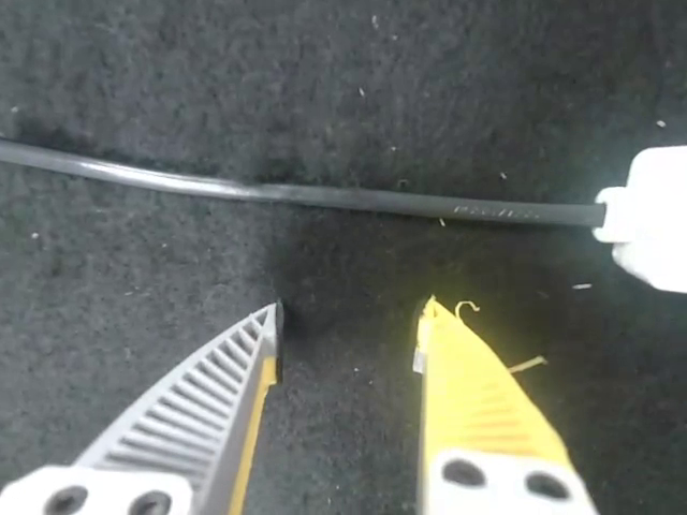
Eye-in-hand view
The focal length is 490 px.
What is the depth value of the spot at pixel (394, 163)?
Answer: roughly 11.0 centimetres
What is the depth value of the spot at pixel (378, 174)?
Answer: roughly 11.1 centimetres
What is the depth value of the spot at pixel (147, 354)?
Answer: roughly 12.4 centimetres
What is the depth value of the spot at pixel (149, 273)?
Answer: roughly 11.7 centimetres
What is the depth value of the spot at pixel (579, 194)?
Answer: roughly 11.3 centimetres
